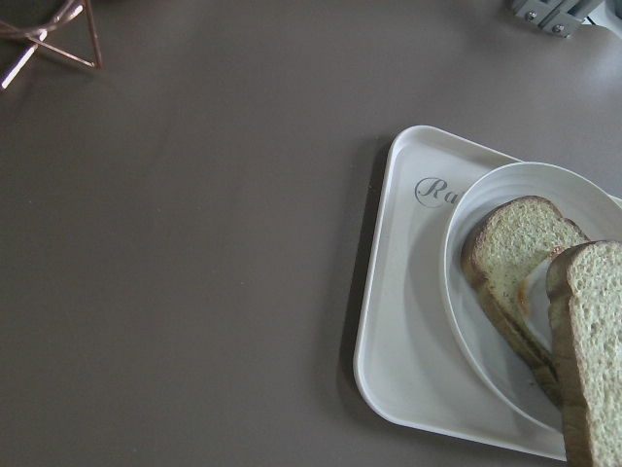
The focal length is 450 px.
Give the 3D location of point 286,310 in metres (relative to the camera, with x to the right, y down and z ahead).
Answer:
(-0.018, 0.053, 0.323)

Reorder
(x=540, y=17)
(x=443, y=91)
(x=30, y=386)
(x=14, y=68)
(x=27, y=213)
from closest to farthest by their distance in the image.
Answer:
(x=30, y=386) < (x=27, y=213) < (x=14, y=68) < (x=443, y=91) < (x=540, y=17)

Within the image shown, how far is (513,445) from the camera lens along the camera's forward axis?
31.4 cm

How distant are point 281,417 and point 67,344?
0.475ft

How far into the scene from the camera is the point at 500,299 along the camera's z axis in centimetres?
34.3

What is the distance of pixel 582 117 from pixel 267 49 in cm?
32.0

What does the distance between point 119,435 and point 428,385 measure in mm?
204

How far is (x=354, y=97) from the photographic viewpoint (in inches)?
16.12

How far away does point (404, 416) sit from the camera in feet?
1.004

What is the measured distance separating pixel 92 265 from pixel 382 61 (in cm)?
31.2

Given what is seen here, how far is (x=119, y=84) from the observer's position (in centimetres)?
36.8

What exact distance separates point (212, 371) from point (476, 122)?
0.321 metres

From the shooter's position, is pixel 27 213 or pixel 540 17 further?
pixel 540 17

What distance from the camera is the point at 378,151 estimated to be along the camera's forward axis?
39.1cm

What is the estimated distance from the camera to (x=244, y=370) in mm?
301

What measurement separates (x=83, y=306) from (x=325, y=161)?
8.29 inches

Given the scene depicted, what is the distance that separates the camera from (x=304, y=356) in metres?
0.312

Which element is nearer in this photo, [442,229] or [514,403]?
[514,403]

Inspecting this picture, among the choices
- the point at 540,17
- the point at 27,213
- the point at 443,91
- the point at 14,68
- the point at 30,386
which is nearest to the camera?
the point at 30,386

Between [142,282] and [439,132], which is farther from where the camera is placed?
[439,132]

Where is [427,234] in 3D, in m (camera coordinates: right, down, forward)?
(0.093, -0.001, 0.365)

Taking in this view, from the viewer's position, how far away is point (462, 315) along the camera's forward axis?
13.48 inches

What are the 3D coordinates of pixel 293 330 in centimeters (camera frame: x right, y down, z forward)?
(-1.2, 6.6, 31.8)
